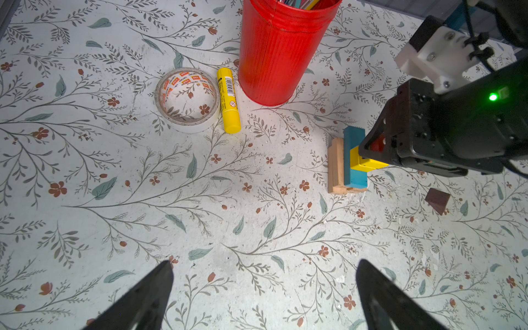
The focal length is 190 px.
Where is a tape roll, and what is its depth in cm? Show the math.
Pixel: (184, 81)
Edges: (187, 68), (187, 132)
Span in pixels = 132 - 68 = 64 px
Real span ≈ 9.5 cm
Distance = focal length × real span / span in pixels = 190 × 9.5 / 64 = 28.2 cm
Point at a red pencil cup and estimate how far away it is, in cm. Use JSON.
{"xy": [283, 31], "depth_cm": 20.0}
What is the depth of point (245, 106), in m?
0.316
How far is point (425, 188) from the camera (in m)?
0.350
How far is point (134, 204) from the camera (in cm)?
24.6
